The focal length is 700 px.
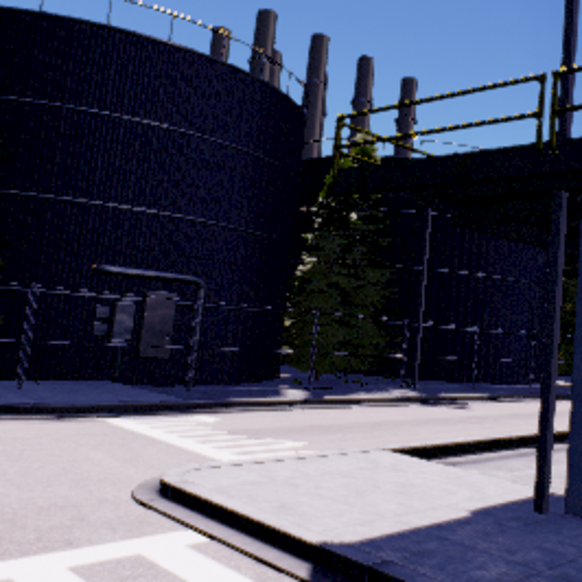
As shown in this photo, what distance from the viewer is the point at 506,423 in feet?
74.7

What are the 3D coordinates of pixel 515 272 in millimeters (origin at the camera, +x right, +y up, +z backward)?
(13284, 1108, -39386)

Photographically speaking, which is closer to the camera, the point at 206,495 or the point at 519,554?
the point at 519,554

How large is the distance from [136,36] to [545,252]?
28.1 metres

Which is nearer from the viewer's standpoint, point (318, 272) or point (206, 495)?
point (206, 495)

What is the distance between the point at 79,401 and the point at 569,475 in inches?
532

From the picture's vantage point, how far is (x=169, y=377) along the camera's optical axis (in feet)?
86.7

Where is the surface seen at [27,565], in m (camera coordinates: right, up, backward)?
(-2.73, -2.94, -8.50)

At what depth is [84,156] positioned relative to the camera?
989 inches

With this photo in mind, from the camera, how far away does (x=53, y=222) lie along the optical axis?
24895mm

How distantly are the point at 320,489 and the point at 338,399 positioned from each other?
13200mm

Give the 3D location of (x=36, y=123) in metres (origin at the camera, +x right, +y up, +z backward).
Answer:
(-8.13, 5.65, -24.91)

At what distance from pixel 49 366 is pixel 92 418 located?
666cm

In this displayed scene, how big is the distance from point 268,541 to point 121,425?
9541 millimetres

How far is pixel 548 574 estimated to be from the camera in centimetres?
775

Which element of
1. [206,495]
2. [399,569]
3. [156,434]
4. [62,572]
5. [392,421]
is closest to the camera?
[399,569]

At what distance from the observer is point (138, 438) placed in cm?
1647

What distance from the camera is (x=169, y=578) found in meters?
8.18

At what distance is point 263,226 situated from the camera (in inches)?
1162

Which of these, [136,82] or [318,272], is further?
[318,272]

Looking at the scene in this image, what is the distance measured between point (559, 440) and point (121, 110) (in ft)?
59.5

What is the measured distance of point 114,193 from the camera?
25.4 meters

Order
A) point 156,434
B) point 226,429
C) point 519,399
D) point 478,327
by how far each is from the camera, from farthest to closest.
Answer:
point 478,327, point 519,399, point 226,429, point 156,434
